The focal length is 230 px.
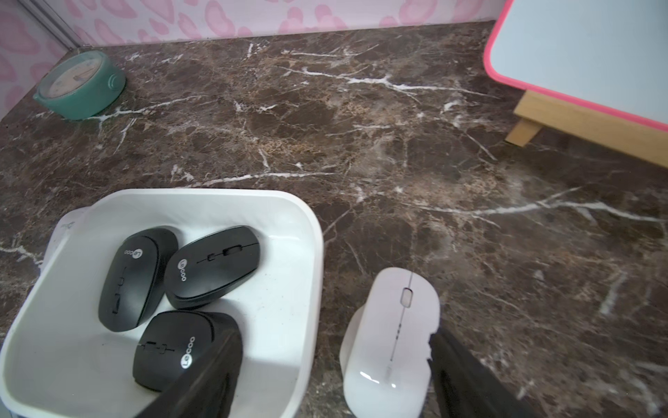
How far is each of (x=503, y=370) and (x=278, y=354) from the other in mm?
181

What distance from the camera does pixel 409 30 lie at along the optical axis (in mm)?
374

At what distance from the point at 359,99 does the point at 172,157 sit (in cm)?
27.9

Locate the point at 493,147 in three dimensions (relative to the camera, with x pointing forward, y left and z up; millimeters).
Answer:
(261, -181, 65)

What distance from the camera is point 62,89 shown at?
0.395 m

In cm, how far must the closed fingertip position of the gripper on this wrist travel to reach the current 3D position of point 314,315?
6.7

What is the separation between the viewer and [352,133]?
0.991 feet

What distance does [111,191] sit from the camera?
1.086 ft

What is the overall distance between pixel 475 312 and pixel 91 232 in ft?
1.197

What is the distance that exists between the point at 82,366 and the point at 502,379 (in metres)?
0.337

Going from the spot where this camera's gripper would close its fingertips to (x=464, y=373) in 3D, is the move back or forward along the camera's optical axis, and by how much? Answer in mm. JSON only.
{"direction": "back", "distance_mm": 24}

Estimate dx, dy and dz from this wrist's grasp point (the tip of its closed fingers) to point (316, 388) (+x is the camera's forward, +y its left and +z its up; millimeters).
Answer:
(98, 13, -87)

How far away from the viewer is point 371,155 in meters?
0.283

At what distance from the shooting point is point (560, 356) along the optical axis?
177 mm

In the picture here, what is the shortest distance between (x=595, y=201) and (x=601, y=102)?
8.3 centimetres

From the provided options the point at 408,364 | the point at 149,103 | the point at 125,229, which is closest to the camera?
the point at 408,364

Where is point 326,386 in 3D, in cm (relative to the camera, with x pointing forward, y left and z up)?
(19.3, 0.4, -13.6)

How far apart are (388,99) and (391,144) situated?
0.234 ft

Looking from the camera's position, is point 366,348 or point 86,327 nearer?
point 366,348

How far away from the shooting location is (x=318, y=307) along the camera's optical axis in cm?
16.2

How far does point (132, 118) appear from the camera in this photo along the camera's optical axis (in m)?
0.393

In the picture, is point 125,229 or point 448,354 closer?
point 448,354

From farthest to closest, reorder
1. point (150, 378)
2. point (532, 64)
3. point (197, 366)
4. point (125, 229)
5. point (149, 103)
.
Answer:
1. point (149, 103)
2. point (125, 229)
3. point (532, 64)
4. point (150, 378)
5. point (197, 366)

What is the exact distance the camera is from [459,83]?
30.9 cm

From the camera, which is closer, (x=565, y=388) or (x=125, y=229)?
(x=565, y=388)

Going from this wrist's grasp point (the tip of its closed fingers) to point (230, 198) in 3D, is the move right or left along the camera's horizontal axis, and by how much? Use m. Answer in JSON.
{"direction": "left", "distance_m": 0.094}

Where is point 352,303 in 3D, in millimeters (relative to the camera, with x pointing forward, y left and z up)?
(216, -20, -80)
